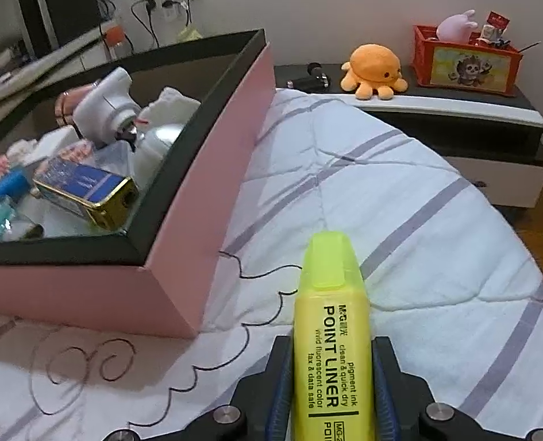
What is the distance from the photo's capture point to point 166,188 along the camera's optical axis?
4.92 inches

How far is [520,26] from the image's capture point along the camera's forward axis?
887 millimetres

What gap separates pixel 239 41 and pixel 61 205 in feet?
0.636

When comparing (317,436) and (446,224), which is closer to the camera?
(317,436)

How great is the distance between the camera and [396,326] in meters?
0.121

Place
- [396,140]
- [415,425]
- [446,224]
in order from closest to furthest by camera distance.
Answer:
[415,425]
[446,224]
[396,140]

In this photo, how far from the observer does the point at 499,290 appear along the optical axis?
0.122m

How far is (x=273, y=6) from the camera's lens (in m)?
1.073

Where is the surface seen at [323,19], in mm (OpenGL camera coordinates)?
(148, 699, -1074)

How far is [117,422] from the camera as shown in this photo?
0.112 metres

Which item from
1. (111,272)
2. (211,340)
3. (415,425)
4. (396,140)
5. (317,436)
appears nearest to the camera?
(415,425)

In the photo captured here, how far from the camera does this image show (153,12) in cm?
112.8

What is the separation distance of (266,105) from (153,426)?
22.5 centimetres

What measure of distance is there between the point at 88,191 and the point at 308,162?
4.78 inches

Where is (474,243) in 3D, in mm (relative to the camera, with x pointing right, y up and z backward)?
(92, -9, -142)

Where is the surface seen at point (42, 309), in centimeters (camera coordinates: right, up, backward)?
(-11.3, -3.8, -14.2)

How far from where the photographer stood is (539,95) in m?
1.034

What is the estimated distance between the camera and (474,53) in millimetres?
846

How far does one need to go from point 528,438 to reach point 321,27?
1.275m

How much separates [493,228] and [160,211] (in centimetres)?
14.9

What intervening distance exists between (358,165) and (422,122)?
828mm

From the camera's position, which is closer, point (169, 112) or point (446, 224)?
point (446, 224)

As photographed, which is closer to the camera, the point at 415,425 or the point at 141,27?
the point at 415,425
